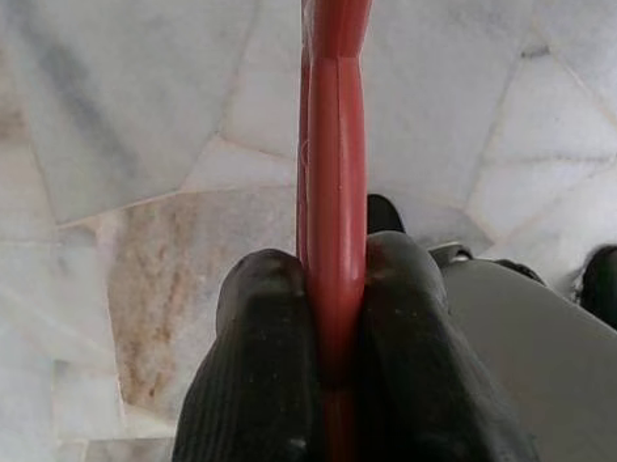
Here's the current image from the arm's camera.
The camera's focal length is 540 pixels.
The depth at point [495, 152] is 0.62 m.
The distance from the camera to point [504, 124] is 0.62 m.
The distance from the camera to point [580, 244] is 0.63 m.
The z-distance from the camera to point [252, 168] is 0.64 m.
Seen from the camera, point [174, 104] lies at a depth of 0.64 m.
Point [17, 233] is at a depth of 0.68 m.
The straight-line distance between point [580, 244] and point [17, 233] is 0.70 m.
